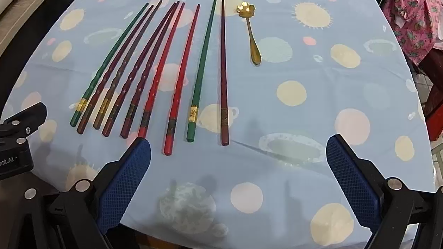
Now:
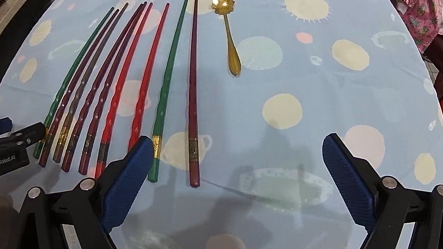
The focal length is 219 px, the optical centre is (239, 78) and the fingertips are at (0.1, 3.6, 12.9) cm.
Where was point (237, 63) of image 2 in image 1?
[257, 56]
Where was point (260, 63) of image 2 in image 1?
[274, 57]
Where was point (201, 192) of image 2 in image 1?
[229, 149]
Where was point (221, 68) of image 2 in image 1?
[245, 58]
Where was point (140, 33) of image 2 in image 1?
[175, 27]
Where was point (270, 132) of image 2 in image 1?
[282, 107]
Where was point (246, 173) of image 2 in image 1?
[264, 136]
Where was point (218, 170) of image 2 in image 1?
[243, 133]
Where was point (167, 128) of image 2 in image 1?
[202, 101]
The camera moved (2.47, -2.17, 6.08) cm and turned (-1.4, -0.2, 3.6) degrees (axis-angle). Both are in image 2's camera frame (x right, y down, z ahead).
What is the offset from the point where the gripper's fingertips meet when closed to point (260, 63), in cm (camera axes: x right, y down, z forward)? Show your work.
In image 1: (274, 57)
Lens distortion: small
With the camera's turn undone = (274, 57) rotated by (1.4, 0.2, -3.6) degrees = (273, 49)
Parallax in y = 49 - 63 = -14 px
Pixels from centre = 49 - 78 = -29 px
Depth = (focal length · move down - pixels from centre · move ahead) / parallax = (219 · (-2.17) - (-29) · 6.08) / (-14) = (-475.23 - (-176.32)) / (-14) = -298.91 / (-14) = 21.4 cm
Right of the camera = (x - centre x) · depth / focal length = (260 - 239) · 21.4 / 219 = 2.1 cm
Down from the camera = (y - centre y) · depth / focal length = (63 - 78) · 21.4 / 219 = -1.5 cm
Offset = (right, down, depth) - fingertips = (2.1, -1.5, 21.4) - (0.1, 3.6, 12.9) = (2.0, -5.1, 8.5) cm
Between the fingers? no
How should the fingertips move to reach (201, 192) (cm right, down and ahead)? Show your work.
In image 1: (229, 149)
Lens distortion: too large to triangulate
Estimated depth ≈ 15.0 cm
Right of the camera ≈ -2.9 cm
Down from the camera ≈ 8.7 cm
Offset = (right, down, depth) - fingertips = (-2.9, 8.7, 15.0) - (0.1, 3.6, 12.9) = (-3.0, 5.1, 2.1) cm
Between the fingers? no
